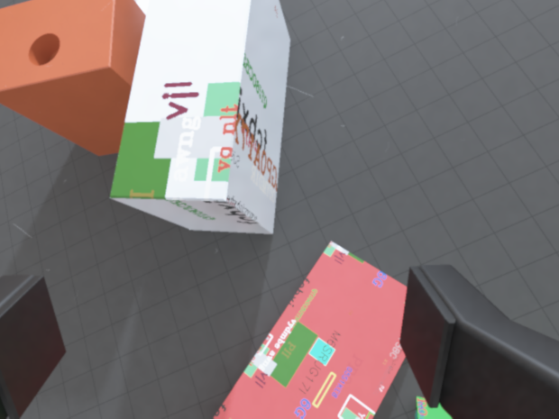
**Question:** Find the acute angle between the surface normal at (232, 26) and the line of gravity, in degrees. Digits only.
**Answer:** 0

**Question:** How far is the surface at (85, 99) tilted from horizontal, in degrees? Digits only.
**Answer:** 90

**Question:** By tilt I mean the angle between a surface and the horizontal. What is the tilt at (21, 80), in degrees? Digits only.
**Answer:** 1

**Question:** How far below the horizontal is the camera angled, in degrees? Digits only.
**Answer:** 72

